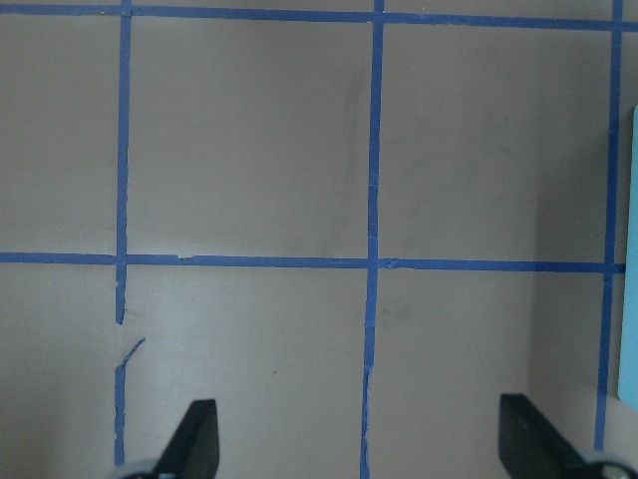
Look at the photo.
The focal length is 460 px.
how far away is point column 475, row 128 from the camera in this shot Answer: 45.5 centimeters
Point column 182, row 335 is less than 89 centimeters from camera, true? Answer: yep
Tell me the distance from the camera to point column 504, row 308. Answer: 46.3 centimeters
How far is point column 504, row 308 away from point column 520, row 290? Answer: 2.4 centimeters
Depth reading at point column 520, row 290? Answer: 46.2 centimeters
how far point column 475, row 128 from point column 4, row 245 Answer: 47.7 centimeters
Need depth of point column 397, row 310 from the camera. Answer: 46.1 centimeters
